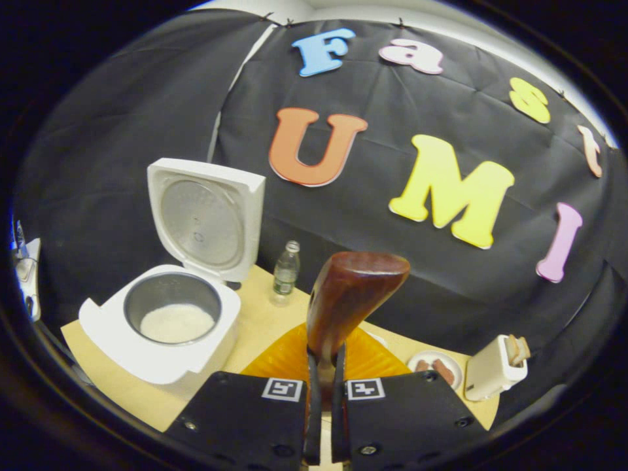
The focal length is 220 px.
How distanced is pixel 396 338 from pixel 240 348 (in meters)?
0.452

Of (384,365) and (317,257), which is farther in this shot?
(317,257)

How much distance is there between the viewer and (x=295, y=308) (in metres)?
0.592

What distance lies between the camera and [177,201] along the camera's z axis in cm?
30.8

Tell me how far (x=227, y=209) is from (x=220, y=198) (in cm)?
2.1

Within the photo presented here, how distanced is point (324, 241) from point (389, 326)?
0.425 metres

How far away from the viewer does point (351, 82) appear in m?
0.503

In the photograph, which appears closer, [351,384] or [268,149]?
[351,384]

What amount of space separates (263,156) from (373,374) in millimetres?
743

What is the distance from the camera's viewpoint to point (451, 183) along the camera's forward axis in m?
0.538

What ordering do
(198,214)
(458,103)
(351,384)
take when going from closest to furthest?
(351,384) → (198,214) → (458,103)

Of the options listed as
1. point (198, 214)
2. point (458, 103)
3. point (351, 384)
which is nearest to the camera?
point (351, 384)

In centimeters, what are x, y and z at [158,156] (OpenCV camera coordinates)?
(-56.5, -32.6, 55.2)

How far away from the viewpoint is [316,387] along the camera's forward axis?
0.230ft

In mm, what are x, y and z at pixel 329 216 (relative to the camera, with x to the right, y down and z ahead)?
(49, -68, 669)

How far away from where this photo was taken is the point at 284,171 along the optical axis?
2.210 feet

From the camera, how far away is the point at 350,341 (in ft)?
0.358

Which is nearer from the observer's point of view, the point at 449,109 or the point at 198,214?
the point at 198,214

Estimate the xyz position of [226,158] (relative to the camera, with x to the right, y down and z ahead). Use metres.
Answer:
(-0.330, -0.328, 0.695)

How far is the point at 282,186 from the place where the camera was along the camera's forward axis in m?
0.699

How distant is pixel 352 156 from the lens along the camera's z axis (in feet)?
1.975

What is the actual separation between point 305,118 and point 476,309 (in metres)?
0.947

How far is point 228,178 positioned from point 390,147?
51.7 cm
